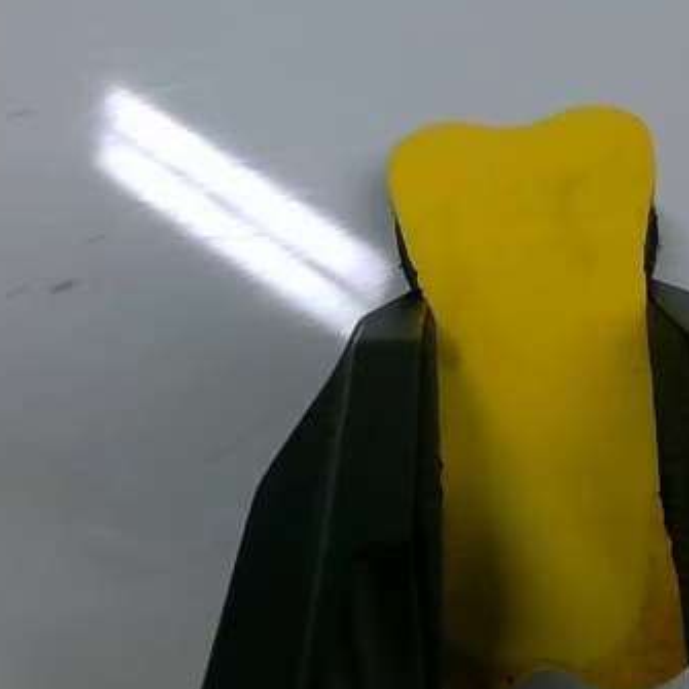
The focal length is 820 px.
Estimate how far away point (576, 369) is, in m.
0.094
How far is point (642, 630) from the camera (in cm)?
8.6
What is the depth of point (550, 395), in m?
0.093
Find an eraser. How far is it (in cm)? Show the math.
Location: (541, 369)
Opposite edges: (519, 126), (553, 668)
Span in pixels = √((553 - 519)² + (668 - 126)²) = 543 px
True span ≈ 6.5 cm
Depth = focal length · true span / span in pixels = 820 · 6.5 / 543 = 9.8 cm
